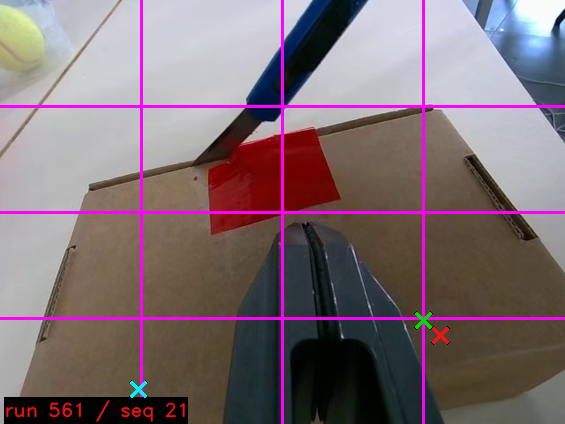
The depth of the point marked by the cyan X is 8.7cm.
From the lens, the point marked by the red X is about 8.3cm away.
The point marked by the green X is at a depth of 8.6cm.
